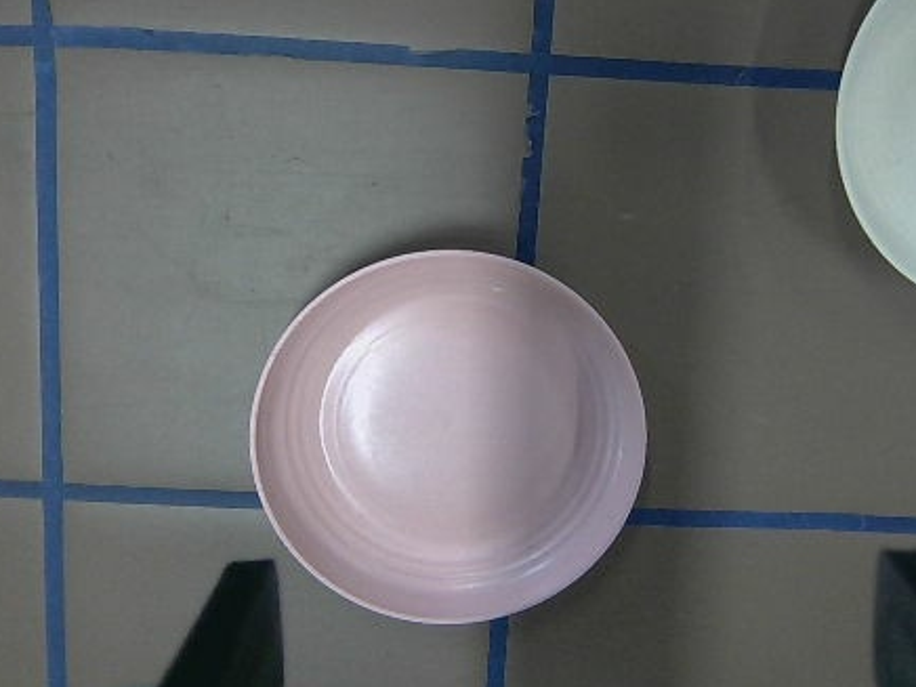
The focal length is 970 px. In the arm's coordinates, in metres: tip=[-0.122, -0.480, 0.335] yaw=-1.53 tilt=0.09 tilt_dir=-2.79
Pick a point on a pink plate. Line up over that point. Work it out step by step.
Pink plate: at (450, 408)
Going straight down, the gripper lands at: (501, 213)
Error right in the image ~ -0.028 m
Error up in the image ~ -0.105 m
Image right, in the arm's axes = (cos(yaw), sin(yaw)) = (cos(-1.53), sin(-1.53)) = (0.041, -0.999)
Image up, in the arm's axes = (-sin(yaw), cos(yaw)) = (0.999, 0.041)
Move = error right * image right + error up * image up = -0.028 * (0.041, -0.999) + (-0.105) * (0.999, 0.041) = (-0.106, 0.024) m
Target = tip + move = (-0.122, -0.480) + (-0.106, 0.024) = (-0.228, -0.456) m
Distance to move = sqrt((-0.106)**2 + 0.024**2) = 0.109 m
Already lined up (within 0.02 m)? 0.109 >= 0.02, so no
